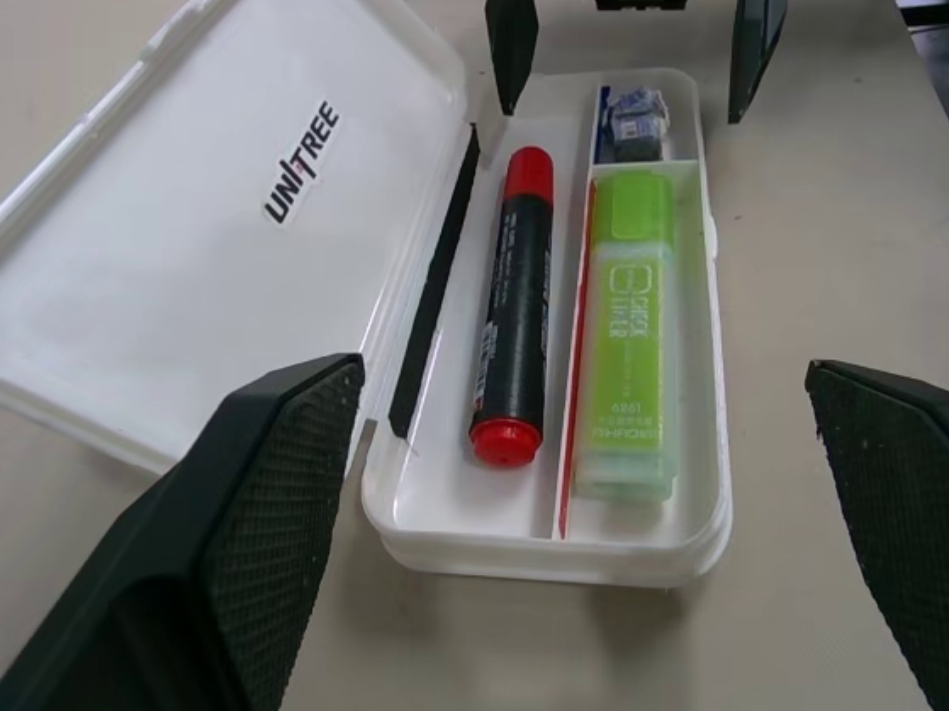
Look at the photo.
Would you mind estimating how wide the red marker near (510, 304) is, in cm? Maybe 1.7 cm.
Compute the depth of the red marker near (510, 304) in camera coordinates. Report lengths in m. The depth is 0.193 m.
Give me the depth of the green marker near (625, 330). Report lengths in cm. It's about 18.3 cm away.
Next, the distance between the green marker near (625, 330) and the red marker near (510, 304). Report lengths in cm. roughly 3.4 cm
